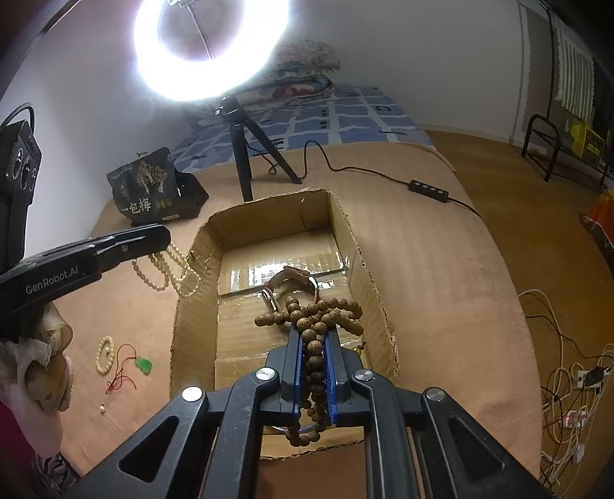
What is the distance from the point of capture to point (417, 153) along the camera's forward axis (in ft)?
1.475

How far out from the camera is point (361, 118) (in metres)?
0.682

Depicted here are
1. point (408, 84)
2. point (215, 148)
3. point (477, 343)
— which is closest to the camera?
point (477, 343)

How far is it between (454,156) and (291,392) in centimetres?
147.8

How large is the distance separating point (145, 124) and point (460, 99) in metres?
1.870

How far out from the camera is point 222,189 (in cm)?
45.9

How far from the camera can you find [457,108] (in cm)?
113.2

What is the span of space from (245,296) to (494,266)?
0.327 metres

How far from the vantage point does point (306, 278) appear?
0.251 m

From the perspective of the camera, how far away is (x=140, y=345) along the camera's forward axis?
251 millimetres

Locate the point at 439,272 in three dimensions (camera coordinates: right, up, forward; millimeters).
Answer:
(159, -8, 254)

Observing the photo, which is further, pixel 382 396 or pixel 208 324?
pixel 208 324

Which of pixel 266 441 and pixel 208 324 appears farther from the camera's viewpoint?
pixel 208 324

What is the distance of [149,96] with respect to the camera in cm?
64.8

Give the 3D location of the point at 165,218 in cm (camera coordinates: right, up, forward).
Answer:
(-29.3, 9.8, 41.3)

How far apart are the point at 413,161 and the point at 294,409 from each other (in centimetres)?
50.3

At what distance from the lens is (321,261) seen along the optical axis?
0.924 feet

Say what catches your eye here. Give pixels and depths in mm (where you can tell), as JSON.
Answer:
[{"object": "pale bead necklace", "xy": [165, 270]}, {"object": "loose pearl", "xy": [103, 409]}, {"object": "black printed bag", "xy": [154, 192], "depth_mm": 382}, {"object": "tripod", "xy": [240, 154], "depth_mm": 332}, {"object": "cardboard box", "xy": [192, 307], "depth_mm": 222}, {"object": "red cord", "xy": [143, 365]}]
